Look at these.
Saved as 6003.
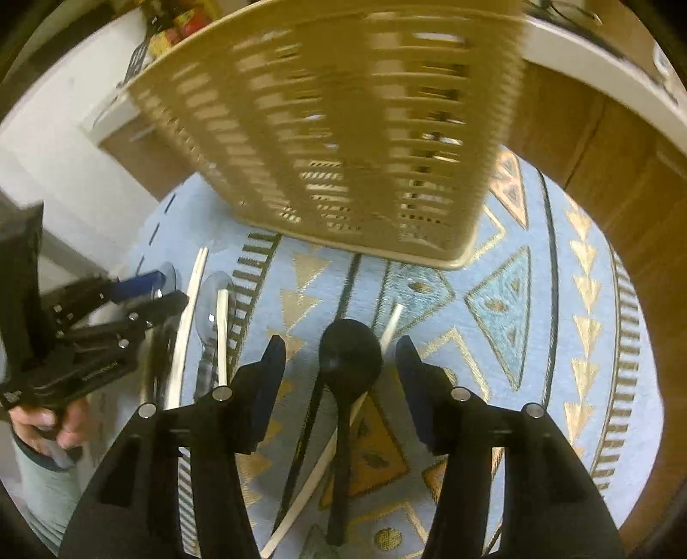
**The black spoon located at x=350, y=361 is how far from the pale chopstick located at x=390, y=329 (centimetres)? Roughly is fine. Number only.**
4

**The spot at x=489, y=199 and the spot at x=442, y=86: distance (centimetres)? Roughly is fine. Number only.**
14

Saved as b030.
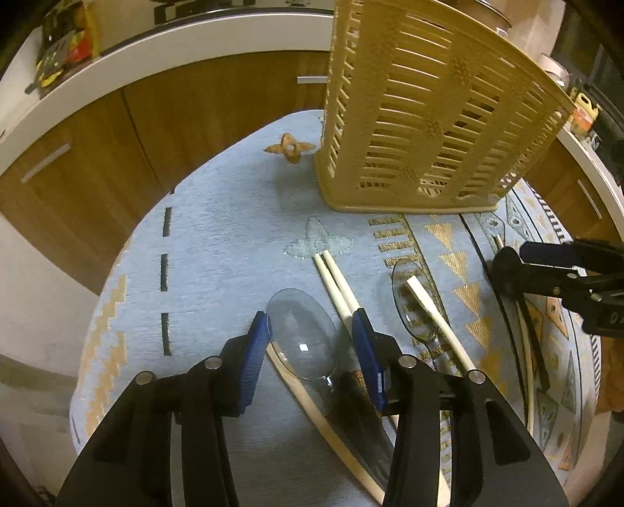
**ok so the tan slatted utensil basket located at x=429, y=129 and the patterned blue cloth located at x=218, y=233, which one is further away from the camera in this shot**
patterned blue cloth

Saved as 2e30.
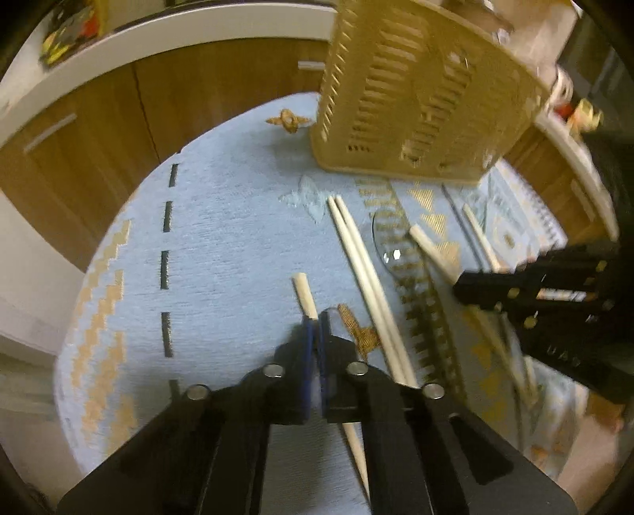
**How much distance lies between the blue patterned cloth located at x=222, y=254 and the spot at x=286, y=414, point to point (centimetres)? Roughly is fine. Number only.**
10

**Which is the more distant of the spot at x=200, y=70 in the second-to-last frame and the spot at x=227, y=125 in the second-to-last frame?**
spot at x=227, y=125 in the second-to-last frame

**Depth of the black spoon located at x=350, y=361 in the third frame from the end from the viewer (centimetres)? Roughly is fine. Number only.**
12

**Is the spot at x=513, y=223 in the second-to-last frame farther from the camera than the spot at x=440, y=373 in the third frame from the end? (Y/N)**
Y

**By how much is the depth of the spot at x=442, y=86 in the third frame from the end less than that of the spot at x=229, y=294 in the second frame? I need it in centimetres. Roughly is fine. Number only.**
8

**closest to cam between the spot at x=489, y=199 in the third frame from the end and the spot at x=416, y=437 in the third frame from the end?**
spot at x=416, y=437 in the third frame from the end

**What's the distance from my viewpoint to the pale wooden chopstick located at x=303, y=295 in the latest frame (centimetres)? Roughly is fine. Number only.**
14

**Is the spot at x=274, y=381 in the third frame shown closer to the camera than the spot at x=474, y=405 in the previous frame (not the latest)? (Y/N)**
N

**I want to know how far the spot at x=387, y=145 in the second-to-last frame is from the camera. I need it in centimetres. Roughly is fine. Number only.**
12

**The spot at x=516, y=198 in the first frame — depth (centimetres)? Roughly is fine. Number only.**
16

